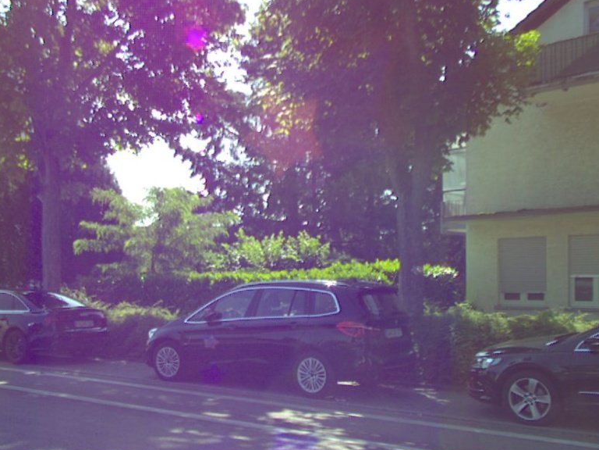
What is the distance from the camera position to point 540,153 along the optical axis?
2032cm

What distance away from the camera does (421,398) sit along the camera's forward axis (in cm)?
1094

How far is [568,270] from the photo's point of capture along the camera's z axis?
64.5ft

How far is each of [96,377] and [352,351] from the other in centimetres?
514

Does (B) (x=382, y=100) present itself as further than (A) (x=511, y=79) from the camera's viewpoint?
Yes

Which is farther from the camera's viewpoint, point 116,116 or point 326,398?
point 116,116

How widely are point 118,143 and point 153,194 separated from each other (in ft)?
6.96

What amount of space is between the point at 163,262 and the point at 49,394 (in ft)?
39.7

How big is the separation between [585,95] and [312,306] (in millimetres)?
11255

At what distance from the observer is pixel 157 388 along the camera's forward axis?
38.8ft

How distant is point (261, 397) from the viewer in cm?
1107

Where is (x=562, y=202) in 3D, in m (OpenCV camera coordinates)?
(6.27, -0.49, 19.87)

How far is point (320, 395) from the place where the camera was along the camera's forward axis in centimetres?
1072

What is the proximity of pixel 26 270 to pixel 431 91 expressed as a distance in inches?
643

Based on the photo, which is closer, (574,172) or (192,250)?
(574,172)

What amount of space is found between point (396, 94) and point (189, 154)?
79.8ft

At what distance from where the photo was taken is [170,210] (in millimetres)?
21200

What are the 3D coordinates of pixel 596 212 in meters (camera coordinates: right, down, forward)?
(6.49, -0.25, 18.32)

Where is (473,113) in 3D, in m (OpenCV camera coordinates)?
(2.62, -1.65, 12.50)

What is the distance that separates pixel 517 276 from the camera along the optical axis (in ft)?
67.4

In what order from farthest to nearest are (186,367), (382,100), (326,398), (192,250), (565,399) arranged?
(192,250)
(382,100)
(186,367)
(326,398)
(565,399)

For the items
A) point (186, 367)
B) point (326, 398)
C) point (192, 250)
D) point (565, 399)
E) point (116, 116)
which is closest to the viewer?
point (565, 399)

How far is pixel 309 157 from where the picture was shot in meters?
36.1
